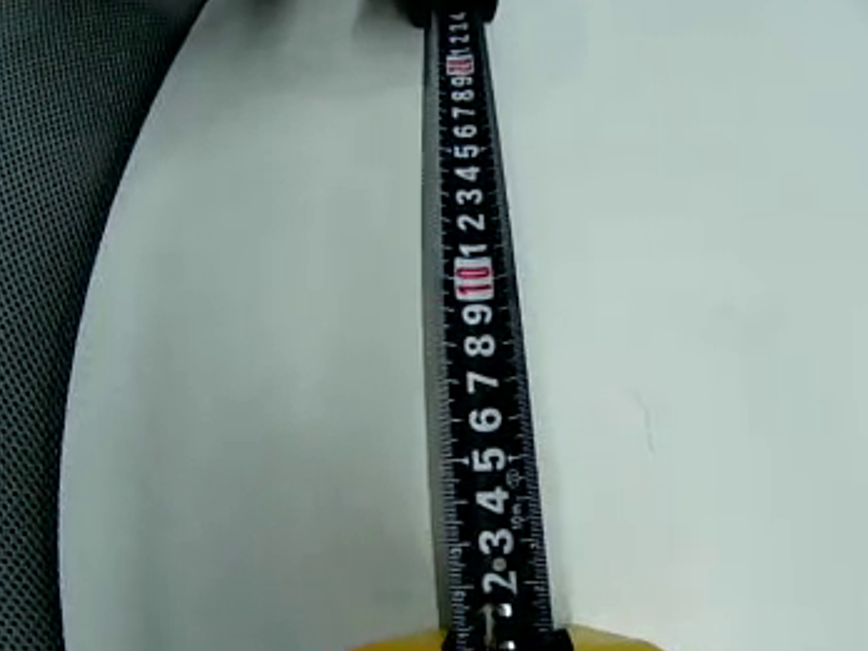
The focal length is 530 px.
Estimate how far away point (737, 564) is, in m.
0.128
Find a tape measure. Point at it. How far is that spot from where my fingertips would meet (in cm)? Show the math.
Where the fingertips would meet: pixel (504, 624), depth ~ 12.5 cm
Tape measure: pixel (487, 482), depth ~ 12.6 cm
Ahead = object depth - fingertip depth = 12.6 - 12.5 = 0.1 cm
Right of the fingertips ~ -0.4 cm
Down from the fingertips ~ -3.8 cm
Straight-line distance = sqrt(ahead**2 + right**2 + down**2) = sqrt(0.1**2 + (-0.4)**2 + (-3.8)**2) = 3.8 cm
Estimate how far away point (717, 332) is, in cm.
14.9
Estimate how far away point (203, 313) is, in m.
0.156
